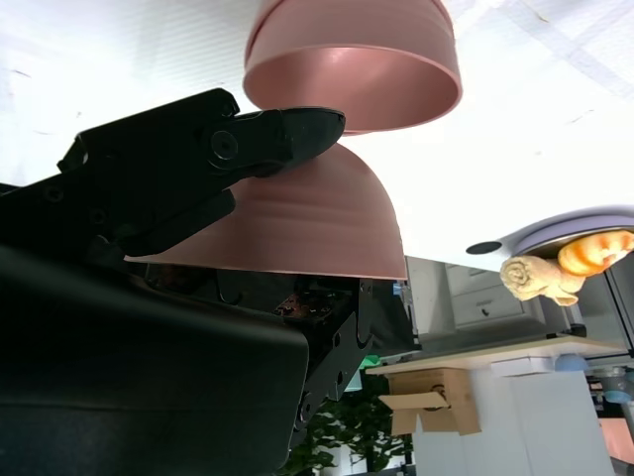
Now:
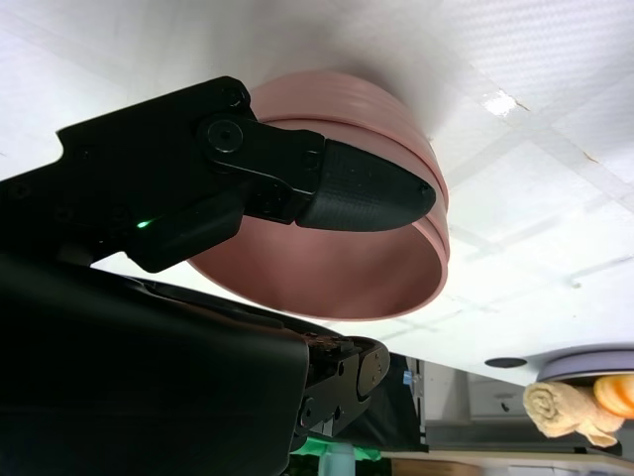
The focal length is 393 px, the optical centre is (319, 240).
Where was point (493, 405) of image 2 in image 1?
[475, 312]
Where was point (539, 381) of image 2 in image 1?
[513, 256]
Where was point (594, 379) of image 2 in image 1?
[558, 249]
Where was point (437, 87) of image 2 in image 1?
out of view
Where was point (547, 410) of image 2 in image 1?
[520, 277]
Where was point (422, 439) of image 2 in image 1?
[415, 340]
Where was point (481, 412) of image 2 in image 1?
[465, 320]
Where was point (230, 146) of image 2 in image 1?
on the gripper
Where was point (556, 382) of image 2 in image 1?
[527, 254]
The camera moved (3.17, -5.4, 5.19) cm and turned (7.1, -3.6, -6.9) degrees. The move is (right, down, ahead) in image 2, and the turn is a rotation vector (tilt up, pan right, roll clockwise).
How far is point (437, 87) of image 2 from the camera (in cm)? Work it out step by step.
Match in image 1: out of view, so can't triangulate
Estimated depth: about 19.3 cm
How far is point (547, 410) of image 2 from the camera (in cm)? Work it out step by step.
Match in image 1: (520, 277)
Lens distortion: small
Corrected for the turn = (520, 277) rotated by (-7.1, 3.6, 6.9) degrees = (548, 356)
Parallax in y = 356 - 410 = -54 px
Pixels from centre = 356 - 240 = 116 px
Depth = (focal length * move down - pixels from centre * move ahead) / parallax = (393 * (-5.4) - 116 * 5.19) / (-54) = (-2122.2 - 602.04) / (-54) = -2724.24 / (-54) = 50.4 cm
